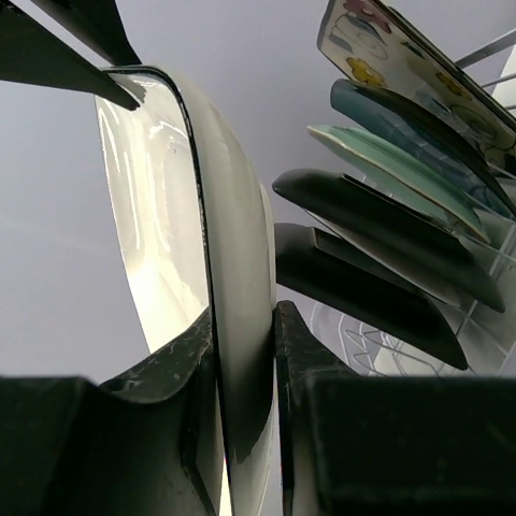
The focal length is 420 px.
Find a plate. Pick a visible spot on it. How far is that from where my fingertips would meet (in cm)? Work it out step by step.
Where the fingertips would meet: at (256, 309), depth ~ 14.9 cm
Plate: at (400, 113), depth ~ 29.4 cm
Ahead = object depth - fingertip depth = 29.4 - 14.9 = 14.5 cm
Right of the fingertips ~ 9.5 cm
Down from the fingertips ~ -12.1 cm
Distance = sqrt(ahead**2 + right**2 + down**2) = sqrt(14.5**2 + 9.5**2 + (-12.1)**2) = 21.1 cm
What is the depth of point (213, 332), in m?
0.103
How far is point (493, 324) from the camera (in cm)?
34.6
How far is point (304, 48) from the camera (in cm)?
48.9
